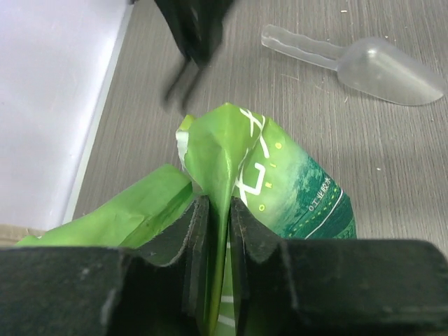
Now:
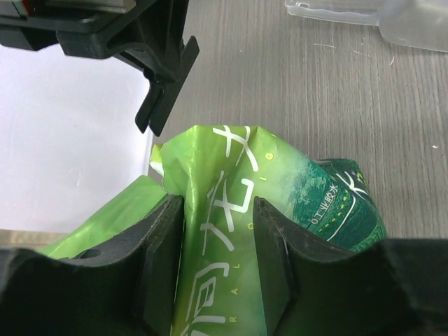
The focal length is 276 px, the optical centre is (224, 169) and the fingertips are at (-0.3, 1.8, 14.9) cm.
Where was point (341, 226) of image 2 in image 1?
[328, 215]
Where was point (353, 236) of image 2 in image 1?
[335, 226]
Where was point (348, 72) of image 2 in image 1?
[311, 102]
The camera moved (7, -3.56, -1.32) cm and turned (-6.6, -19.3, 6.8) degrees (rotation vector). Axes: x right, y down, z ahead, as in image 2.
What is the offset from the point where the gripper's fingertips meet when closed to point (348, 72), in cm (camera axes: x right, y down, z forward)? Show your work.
Match in image 1: (311, 102)
Lens distortion: small
Corrected for the turn = (311, 102) rotated by (6.6, 19.3, -6.8) degrees = (424, 32)
Disparity in x = 424 - 348 = 76 px
Pixels from centre = 424 - 224 = 200 px
Depth = (focal length · move right - pixels from centre · move ahead) / disparity = (276 · 7 - 200 · (-1.32)) / 76 = (1932 - (-264)) / 76 = 2196 / 76 = 28.9 cm
Right of the camera ≈ 13.1 cm
Down from the camera ≈ -10.3 cm
From the fingertips = (right, down, depth) - fingertips = (13.1, -10.3, 28.9) - (-0.3, 1.8, 14.9) = (13.4, -12.1, 14.0) cm
Is that point where the fingertips would close? no
